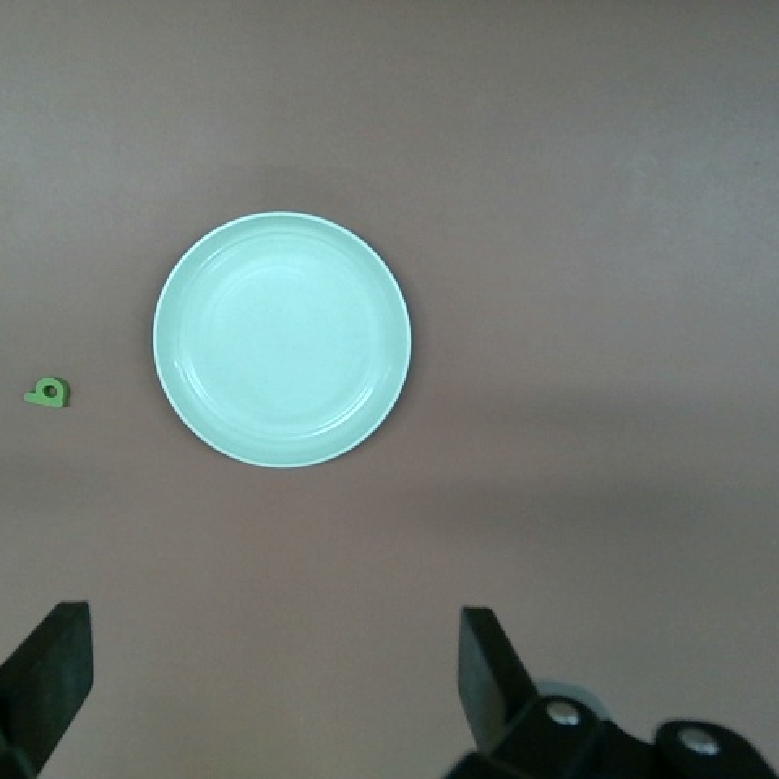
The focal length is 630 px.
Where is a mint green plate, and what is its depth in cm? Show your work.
Pixel: (283, 336)
Edges: (153, 340), (409, 340)
Span in the image = 409 - 153 = 256 px
Physical span ~ 19.8 cm
Distance from the camera = focal length * physical span / span in the image = 630 * 19.8 / 256 = 48.7 cm
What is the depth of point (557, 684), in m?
0.569
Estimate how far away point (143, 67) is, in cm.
47.1
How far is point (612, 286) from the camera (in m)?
0.496
